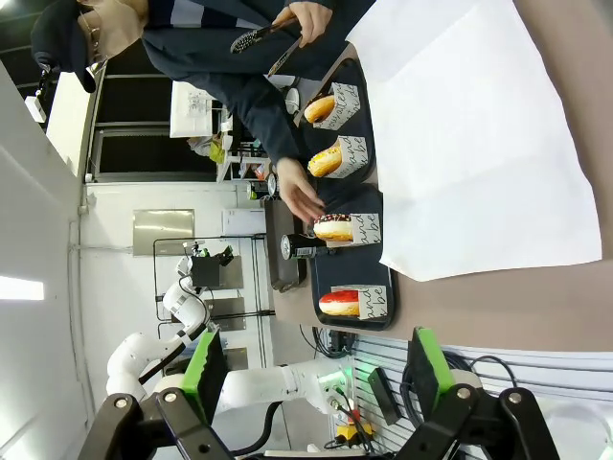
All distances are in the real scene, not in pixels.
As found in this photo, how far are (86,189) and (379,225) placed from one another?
12.896ft

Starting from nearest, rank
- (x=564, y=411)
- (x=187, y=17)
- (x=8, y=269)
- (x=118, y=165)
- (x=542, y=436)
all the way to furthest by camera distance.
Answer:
(x=542, y=436)
(x=564, y=411)
(x=187, y=17)
(x=8, y=269)
(x=118, y=165)

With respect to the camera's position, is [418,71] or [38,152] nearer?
[418,71]

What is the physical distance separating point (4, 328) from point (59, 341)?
96.7 centimetres

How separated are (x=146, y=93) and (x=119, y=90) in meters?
0.357

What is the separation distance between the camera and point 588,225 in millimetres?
222

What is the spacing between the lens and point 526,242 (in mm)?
289

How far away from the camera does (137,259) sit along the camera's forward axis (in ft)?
11.783

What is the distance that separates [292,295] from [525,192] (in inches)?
29.41

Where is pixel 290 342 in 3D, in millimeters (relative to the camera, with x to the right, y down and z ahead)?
(-112, 1068, 3567)

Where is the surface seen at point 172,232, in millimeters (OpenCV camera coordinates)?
(-1443, -96, 3751)

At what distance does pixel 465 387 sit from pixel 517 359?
0.418 meters

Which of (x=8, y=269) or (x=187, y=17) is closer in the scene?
(x=187, y=17)

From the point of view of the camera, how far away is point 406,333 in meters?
0.500

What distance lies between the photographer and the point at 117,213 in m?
3.553

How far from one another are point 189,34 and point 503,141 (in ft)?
2.010

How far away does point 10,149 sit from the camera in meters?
1.885

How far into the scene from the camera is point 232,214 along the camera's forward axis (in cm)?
392.7

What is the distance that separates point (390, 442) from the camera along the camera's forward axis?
761 mm

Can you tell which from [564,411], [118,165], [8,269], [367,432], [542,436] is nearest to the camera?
[542,436]

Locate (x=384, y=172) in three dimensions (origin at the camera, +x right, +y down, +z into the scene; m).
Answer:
(0.121, -0.099, 0.493)

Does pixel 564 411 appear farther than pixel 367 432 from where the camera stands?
No

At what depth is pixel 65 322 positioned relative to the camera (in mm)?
2856
